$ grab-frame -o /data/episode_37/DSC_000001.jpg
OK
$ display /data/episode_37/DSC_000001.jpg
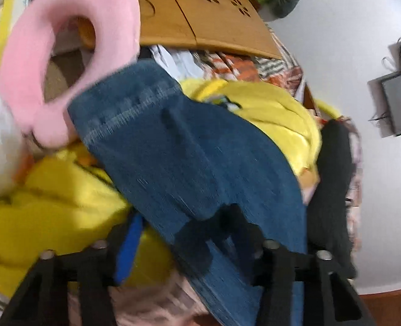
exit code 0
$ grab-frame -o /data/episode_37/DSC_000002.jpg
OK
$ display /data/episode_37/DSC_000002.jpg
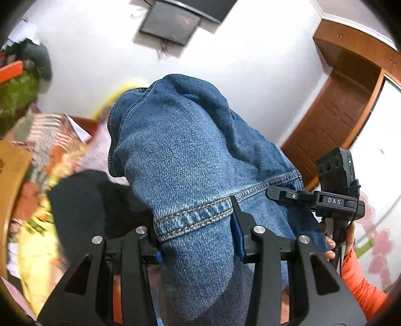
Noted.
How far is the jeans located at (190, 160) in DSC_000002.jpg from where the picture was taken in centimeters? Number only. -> 9.8
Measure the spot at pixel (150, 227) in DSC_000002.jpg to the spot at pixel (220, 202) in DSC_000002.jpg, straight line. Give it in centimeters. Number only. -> 4.6
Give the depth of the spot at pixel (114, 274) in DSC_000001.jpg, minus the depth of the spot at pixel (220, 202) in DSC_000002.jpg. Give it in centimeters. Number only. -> -3.1
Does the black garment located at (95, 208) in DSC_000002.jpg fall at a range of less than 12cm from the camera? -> no
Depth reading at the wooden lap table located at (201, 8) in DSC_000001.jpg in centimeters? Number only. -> 23.5
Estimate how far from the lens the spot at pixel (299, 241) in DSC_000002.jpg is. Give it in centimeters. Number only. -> 6.2
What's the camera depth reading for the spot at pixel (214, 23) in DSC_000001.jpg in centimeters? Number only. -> 25.4
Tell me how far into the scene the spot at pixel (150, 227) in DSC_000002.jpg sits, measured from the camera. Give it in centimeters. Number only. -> 8.5
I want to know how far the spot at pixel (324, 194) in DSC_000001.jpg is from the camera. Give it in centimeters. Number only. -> 22.2
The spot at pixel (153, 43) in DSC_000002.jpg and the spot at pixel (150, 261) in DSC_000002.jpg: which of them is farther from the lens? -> spot at pixel (153, 43) in DSC_000002.jpg
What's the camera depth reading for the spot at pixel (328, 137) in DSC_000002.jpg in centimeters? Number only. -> 151.0
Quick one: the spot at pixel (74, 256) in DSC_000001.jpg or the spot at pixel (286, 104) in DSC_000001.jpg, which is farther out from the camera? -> spot at pixel (286, 104) in DSC_000001.jpg
